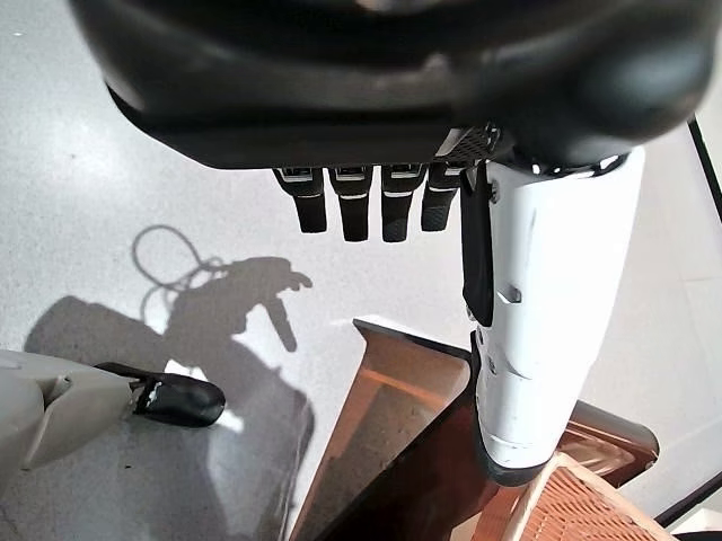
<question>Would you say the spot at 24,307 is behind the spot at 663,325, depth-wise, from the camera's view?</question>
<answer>Nope.</answer>
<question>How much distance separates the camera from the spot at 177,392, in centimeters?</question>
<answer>49.7 cm from the camera.</answer>
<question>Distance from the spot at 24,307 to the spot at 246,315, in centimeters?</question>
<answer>Best guess: 27.4 cm.</answer>
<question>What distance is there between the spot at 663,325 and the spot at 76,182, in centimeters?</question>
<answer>Somewhere around 138.7 cm.</answer>
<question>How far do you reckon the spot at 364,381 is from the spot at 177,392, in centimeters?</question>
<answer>They're about 29.0 cm apart.</answer>
